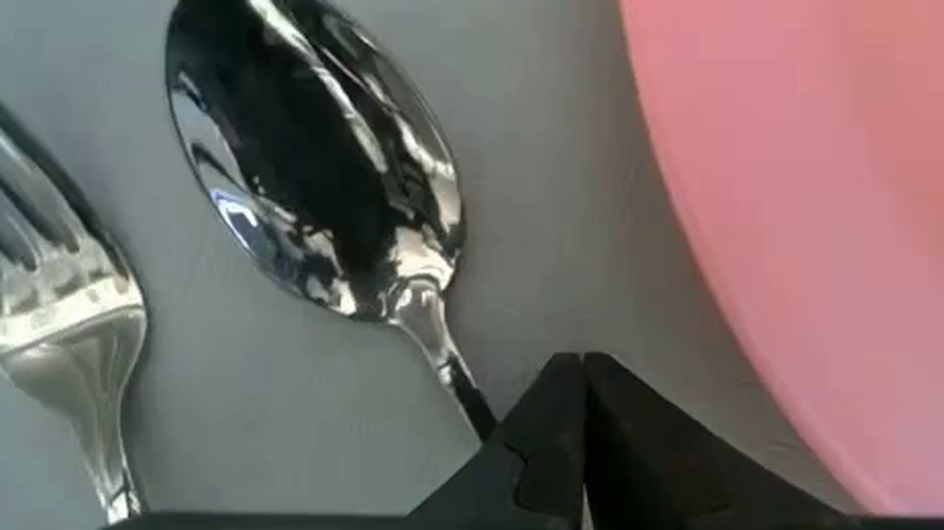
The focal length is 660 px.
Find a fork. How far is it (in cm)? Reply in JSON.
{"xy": [35, 266], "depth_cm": 9.8}
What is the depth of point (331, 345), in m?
0.104
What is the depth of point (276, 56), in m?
0.096
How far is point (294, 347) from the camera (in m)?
0.103
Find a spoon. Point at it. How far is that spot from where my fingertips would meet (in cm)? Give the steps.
Where the fingertips would meet: at (570, 388), depth ~ 11.0 cm
Spoon: at (321, 164), depth ~ 9.8 cm
Forward = object depth - fingertip depth = 9.8 - 11.0 = -1.2 cm
Right of the fingertips ~ -3.8 cm
Down from the fingertips ~ -3.5 cm
Distance = sqrt(forward**2 + right**2 + down**2) = sqrt((-1.2)**2 + (-3.8)**2 + (-3.5)**2) = 5.3 cm
